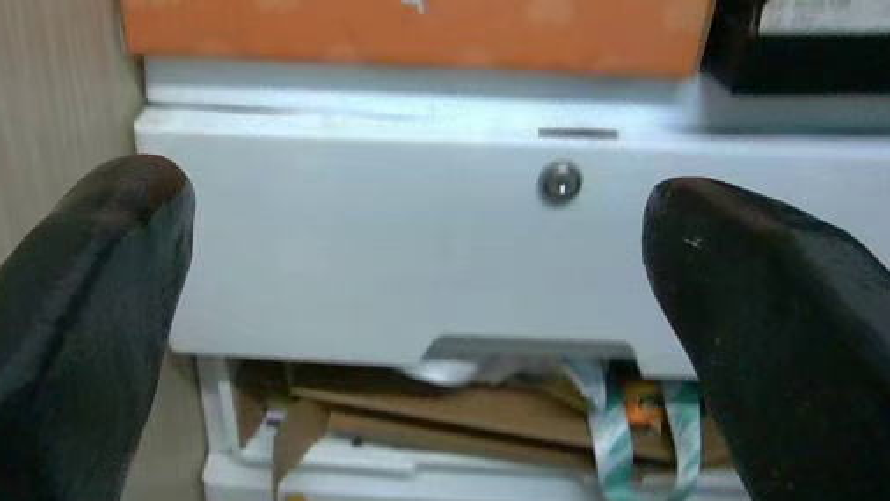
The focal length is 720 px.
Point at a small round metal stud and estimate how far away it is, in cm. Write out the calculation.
Location: (561, 183)
Edge pixels: (537, 183), (581, 183)
Size in the image = 581 − 537 = 44 px
True size ≈ 2.2 cm
Distance = focal length × true size ÷ size in the image = 720 × 2.2 ÷ 44 = 36.0 cm
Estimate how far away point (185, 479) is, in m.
0.468
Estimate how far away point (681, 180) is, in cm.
9.6
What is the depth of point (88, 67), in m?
0.324
